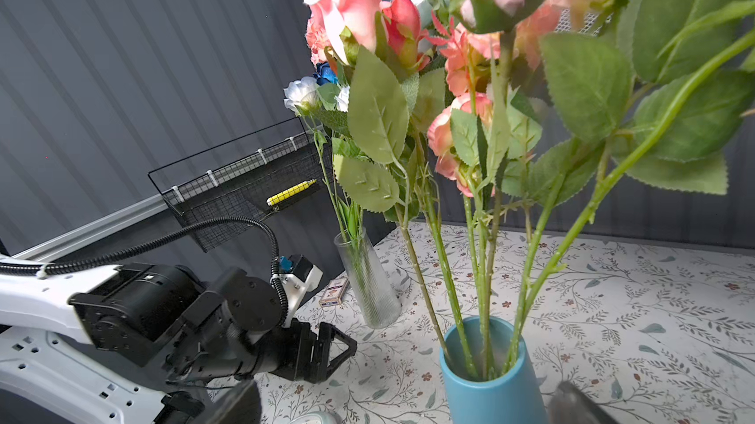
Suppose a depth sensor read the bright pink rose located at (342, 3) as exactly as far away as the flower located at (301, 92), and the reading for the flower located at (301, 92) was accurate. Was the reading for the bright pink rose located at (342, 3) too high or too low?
too high
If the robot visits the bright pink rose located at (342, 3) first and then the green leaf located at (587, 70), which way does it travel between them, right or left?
right
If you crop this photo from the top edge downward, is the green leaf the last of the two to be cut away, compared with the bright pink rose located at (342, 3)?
yes
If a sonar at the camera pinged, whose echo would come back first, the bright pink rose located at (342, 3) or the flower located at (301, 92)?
the bright pink rose
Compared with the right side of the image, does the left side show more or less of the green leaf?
less
